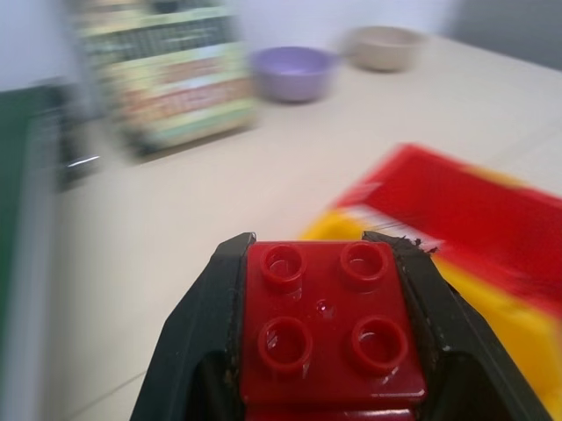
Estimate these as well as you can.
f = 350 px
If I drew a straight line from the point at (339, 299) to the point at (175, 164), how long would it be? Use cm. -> 39 cm
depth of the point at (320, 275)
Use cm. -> 7 cm
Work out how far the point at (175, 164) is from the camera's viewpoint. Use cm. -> 42 cm
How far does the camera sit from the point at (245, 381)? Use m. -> 0.06 m
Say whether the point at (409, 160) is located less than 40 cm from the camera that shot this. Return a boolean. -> true
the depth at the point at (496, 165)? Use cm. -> 43 cm
